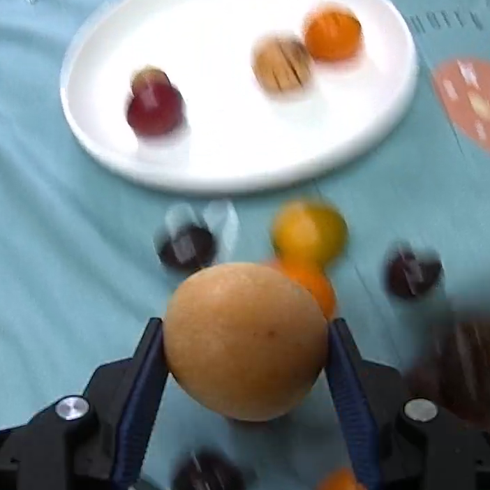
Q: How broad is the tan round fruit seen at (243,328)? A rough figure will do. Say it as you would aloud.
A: Four centimetres
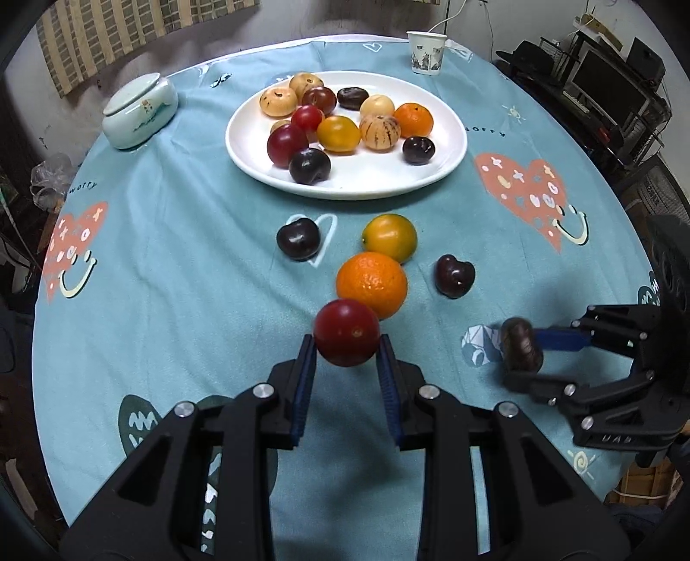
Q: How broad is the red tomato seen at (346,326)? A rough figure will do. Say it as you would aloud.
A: Three centimetres
